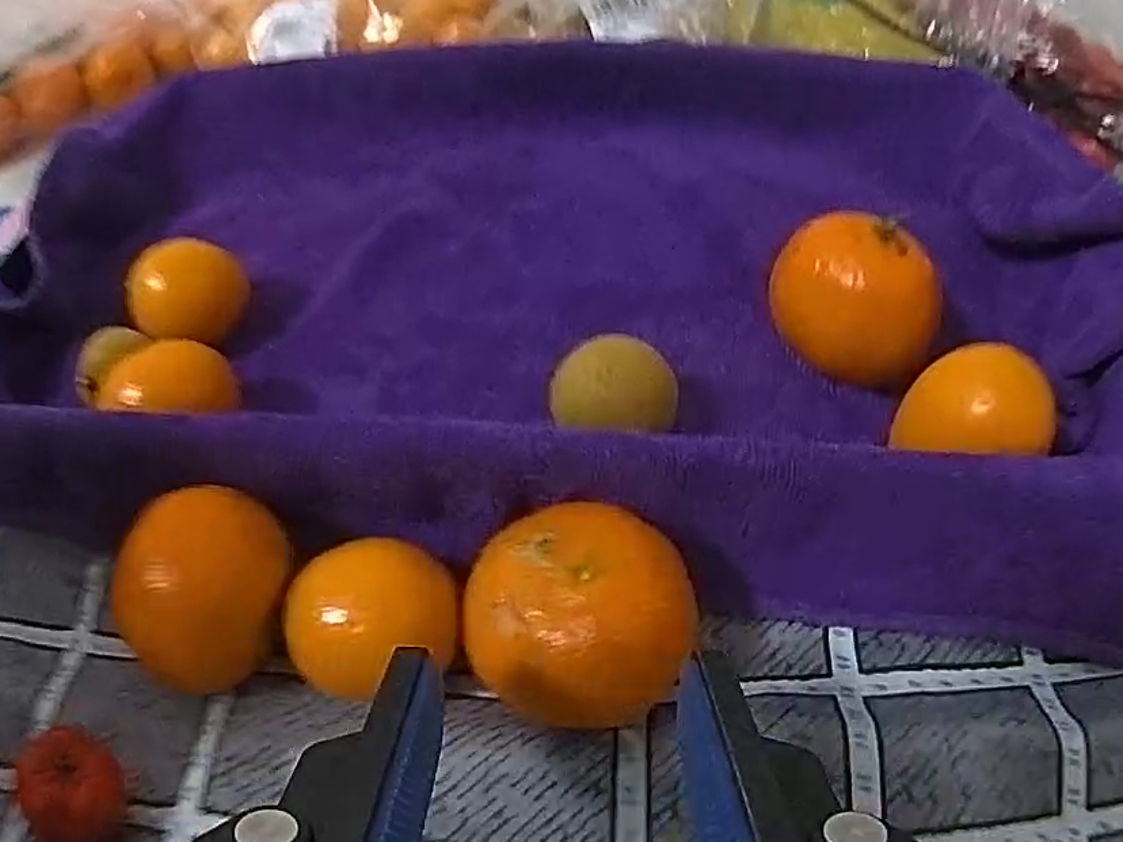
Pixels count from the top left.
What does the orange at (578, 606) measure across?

0.041 m.

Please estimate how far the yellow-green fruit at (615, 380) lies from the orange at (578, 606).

0.061 m.

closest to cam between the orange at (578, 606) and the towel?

The orange.

